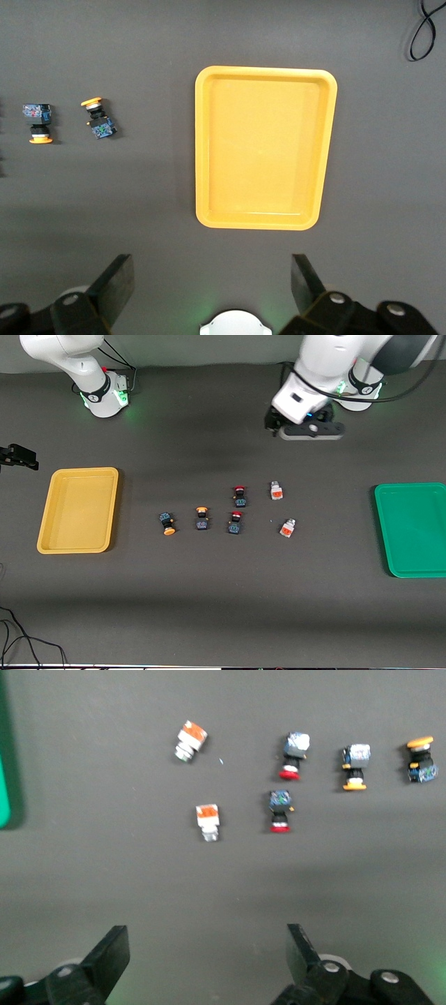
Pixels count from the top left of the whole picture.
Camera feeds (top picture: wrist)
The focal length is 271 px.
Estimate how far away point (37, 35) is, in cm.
50.9
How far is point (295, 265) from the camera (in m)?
0.137
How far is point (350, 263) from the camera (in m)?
0.646
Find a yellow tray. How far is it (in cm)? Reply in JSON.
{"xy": [265, 69], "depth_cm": 49.8}
